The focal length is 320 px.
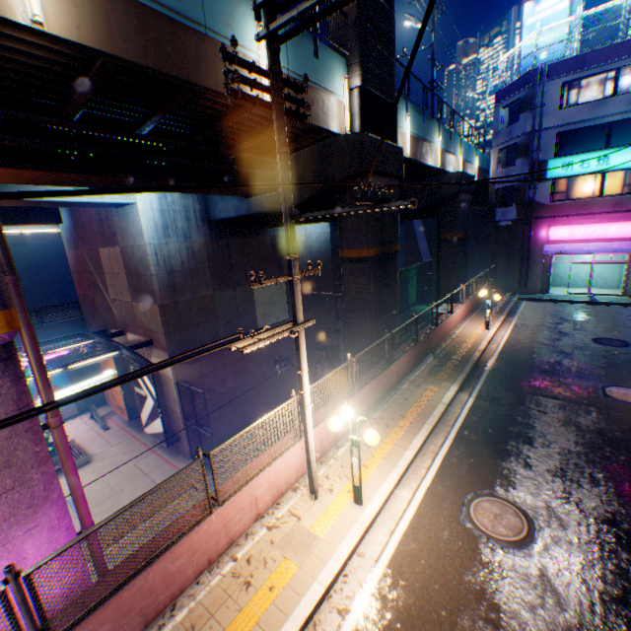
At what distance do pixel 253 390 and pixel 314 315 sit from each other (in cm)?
789

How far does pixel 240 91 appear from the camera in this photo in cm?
471

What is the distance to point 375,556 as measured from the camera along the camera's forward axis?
19.7ft

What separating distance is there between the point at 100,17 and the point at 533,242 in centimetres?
2762

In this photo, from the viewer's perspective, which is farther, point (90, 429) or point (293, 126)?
point (90, 429)

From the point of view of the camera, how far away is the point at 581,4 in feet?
68.5

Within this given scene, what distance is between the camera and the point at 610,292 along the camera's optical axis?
23.5m

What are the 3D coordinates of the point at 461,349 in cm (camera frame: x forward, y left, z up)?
(1502, -697, -162)

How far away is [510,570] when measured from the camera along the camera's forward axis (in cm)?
561

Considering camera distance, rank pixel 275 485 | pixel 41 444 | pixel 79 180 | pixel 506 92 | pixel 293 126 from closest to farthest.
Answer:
pixel 41 444 → pixel 275 485 → pixel 79 180 → pixel 293 126 → pixel 506 92

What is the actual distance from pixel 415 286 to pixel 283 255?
3200cm

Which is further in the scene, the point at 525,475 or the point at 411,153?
the point at 411,153

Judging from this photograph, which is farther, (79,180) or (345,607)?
(79,180)

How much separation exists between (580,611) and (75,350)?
2736 centimetres

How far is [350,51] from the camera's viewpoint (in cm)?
1130

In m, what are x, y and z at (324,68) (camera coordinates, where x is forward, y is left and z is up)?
(10.58, -0.31, 8.28)

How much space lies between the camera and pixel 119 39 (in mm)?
5941

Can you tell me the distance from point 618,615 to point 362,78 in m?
15.0

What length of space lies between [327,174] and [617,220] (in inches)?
868

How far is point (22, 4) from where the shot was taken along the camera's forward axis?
4.89 metres

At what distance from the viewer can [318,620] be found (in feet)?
16.7

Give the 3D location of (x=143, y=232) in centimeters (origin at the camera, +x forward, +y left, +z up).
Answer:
(1495, 815, 395)

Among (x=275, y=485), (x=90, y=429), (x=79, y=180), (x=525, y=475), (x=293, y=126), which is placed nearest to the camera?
(x=275, y=485)
